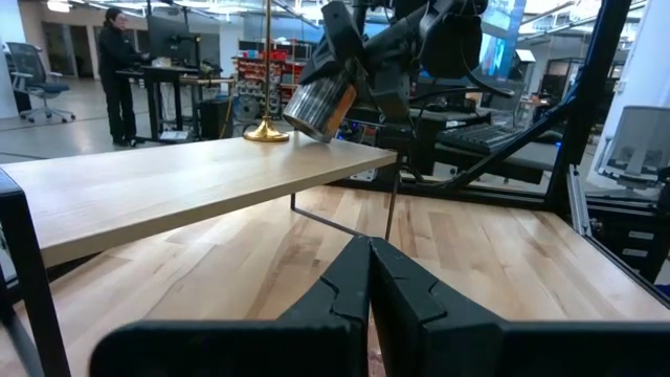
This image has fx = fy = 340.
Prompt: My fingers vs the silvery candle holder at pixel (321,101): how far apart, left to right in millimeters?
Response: 32mm to the left

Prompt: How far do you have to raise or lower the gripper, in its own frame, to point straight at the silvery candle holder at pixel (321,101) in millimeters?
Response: 14mm up

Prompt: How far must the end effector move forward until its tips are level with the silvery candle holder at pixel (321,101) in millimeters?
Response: 346mm

